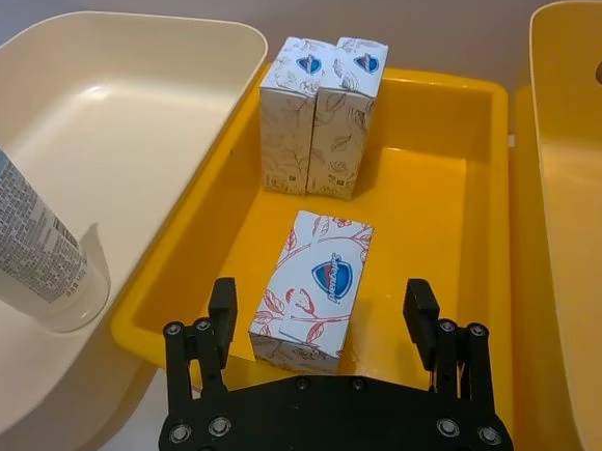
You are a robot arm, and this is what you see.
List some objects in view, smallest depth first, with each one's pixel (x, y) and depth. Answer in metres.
white soap box: [300, 322], 0.152 m
white soap box: [348, 90], 0.240 m
white soap box: [289, 89], 0.245 m
yellow plastic bin: [432, 182], 0.323 m

